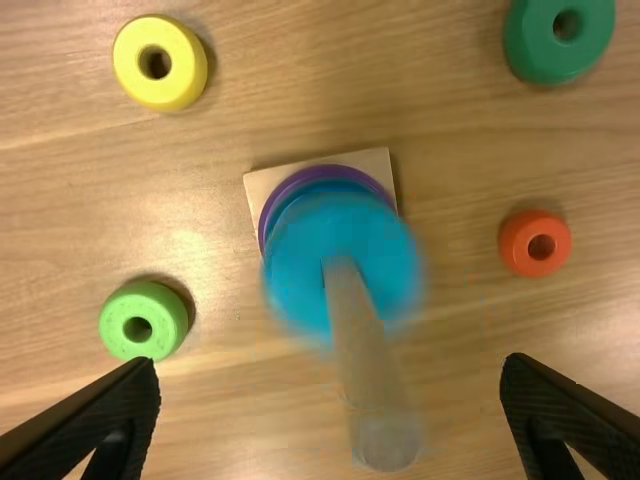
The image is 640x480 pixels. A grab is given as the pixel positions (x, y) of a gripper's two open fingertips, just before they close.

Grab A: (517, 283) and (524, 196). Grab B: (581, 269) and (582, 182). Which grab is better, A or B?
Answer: A

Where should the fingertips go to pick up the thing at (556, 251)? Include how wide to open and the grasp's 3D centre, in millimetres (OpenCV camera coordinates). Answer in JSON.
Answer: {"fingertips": [[501, 282], [551, 196]], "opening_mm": 63, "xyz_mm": [131, 2, 252]}

